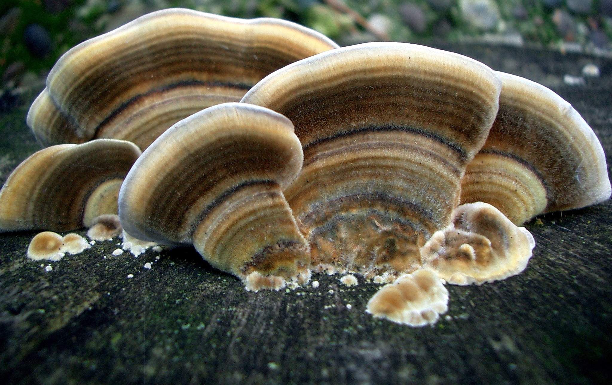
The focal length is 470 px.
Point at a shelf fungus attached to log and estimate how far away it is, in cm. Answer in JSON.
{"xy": [162, 74], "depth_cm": 10.0}
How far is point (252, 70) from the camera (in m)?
0.10
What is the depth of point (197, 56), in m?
0.10
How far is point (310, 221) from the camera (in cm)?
9.0
